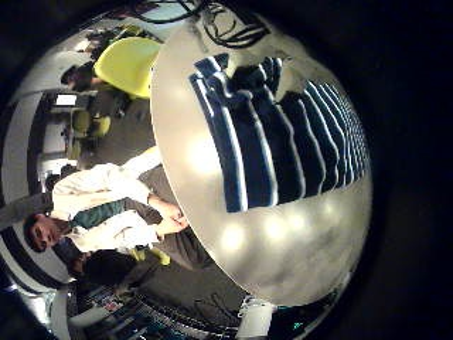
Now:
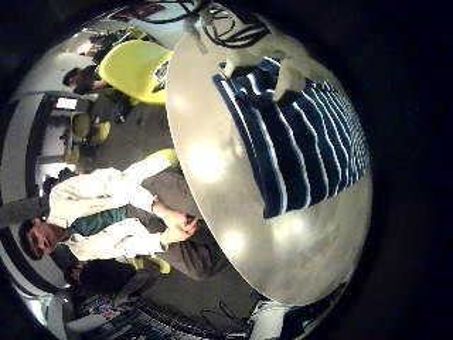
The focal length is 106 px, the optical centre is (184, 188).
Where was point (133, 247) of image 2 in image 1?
[132, 238]
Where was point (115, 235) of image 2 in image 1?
[115, 227]
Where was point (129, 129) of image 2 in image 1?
[129, 123]
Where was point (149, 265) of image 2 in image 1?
[149, 256]
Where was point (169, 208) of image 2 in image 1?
[164, 201]
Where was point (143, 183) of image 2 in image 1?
[140, 177]
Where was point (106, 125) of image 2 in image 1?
[107, 119]
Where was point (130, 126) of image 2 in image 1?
[130, 121]
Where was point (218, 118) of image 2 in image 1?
[194, 116]
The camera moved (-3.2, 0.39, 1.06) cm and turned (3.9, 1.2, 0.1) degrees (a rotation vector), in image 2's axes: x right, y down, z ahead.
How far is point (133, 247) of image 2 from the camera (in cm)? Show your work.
Same point in image 1: (132, 238)
Lens distortion: too large to triangulate
Depth ≈ 46.6 cm
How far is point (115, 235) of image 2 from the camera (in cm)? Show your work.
Same point in image 1: (115, 227)
Lens distortion: too large to triangulate
Depth ≈ 45.2 cm
